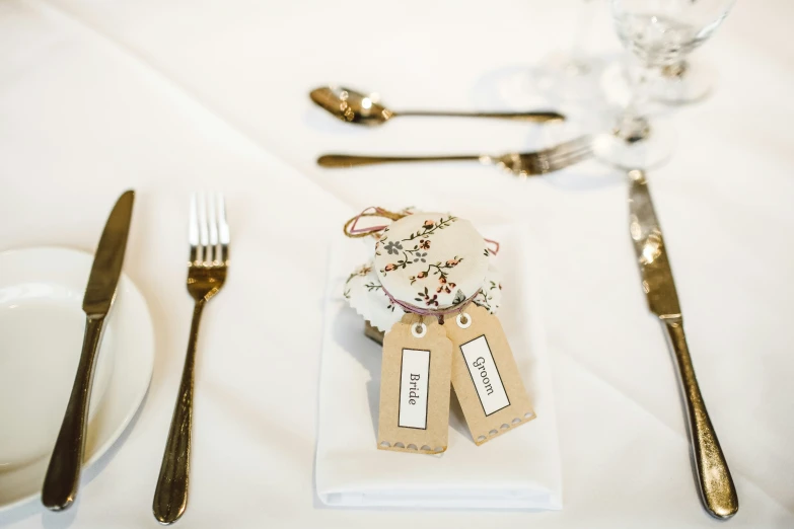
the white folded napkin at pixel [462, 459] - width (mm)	116
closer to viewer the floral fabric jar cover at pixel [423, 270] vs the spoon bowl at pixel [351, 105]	floral fabric jar cover
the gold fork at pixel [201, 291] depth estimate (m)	0.381
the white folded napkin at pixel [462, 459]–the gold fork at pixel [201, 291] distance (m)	0.176
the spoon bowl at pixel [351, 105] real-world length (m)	0.058
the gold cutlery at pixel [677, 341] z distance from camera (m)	0.366
